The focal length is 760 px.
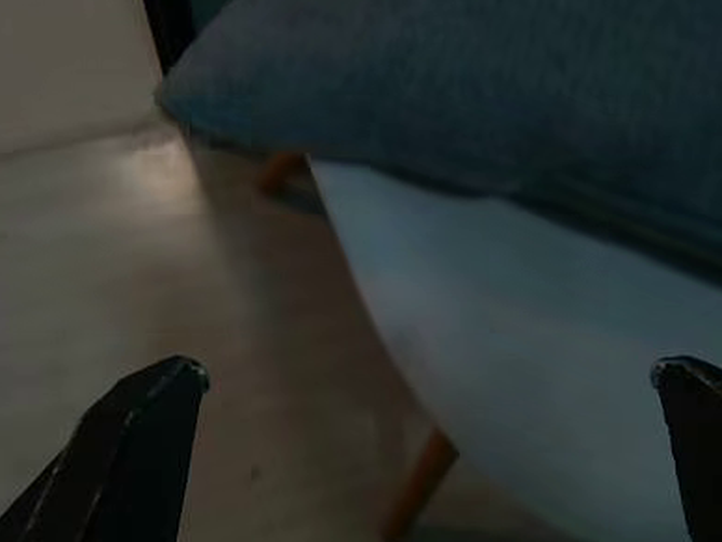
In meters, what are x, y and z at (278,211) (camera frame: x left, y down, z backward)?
(0.088, -0.062, -0.805)

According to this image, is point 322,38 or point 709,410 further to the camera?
point 322,38

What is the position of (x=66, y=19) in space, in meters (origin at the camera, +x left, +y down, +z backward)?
(0.317, -0.269, -0.827)

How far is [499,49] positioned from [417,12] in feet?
0.094

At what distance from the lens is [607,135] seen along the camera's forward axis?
0.226 m

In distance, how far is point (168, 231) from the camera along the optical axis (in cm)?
78.8

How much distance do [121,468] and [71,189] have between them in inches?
30.70

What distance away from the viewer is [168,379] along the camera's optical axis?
0.095 m

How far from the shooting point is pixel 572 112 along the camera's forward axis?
0.743 feet

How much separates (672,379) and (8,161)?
2.709 feet

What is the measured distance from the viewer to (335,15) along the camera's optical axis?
0.819 ft

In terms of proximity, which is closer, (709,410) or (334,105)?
(709,410)

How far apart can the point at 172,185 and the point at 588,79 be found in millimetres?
644

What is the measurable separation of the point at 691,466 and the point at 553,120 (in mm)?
149

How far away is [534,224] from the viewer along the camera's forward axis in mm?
265

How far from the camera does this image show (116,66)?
32.26 inches

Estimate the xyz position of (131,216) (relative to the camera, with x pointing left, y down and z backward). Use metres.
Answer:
(0.239, -0.056, -0.794)

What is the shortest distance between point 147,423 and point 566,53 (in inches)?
7.09

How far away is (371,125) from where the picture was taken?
0.254m

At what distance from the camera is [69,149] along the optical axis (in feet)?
2.655
